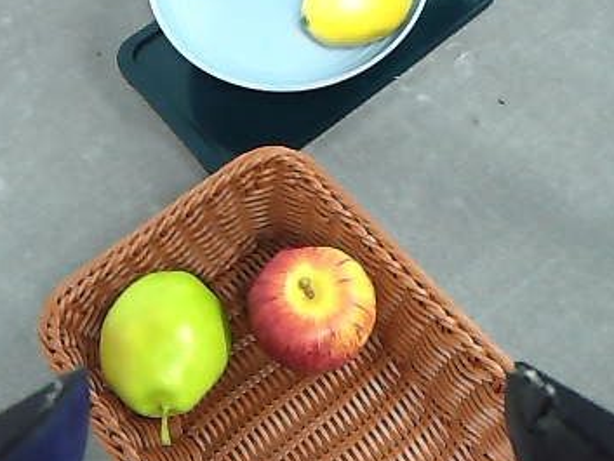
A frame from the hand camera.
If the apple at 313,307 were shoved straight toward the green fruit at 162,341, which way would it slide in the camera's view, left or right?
Left.
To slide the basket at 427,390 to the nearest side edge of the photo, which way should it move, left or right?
Right.
